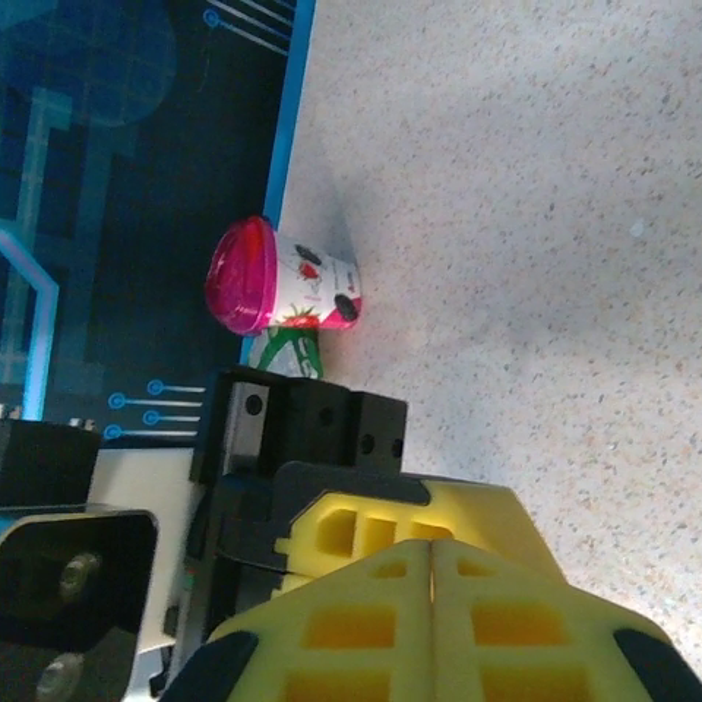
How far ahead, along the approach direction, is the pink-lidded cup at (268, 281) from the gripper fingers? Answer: Close to 0.348 metres.
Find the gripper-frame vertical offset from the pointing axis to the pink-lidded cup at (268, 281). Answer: Shift 0.069 metres down.
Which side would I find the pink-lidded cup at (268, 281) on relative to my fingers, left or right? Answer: Easy: left.
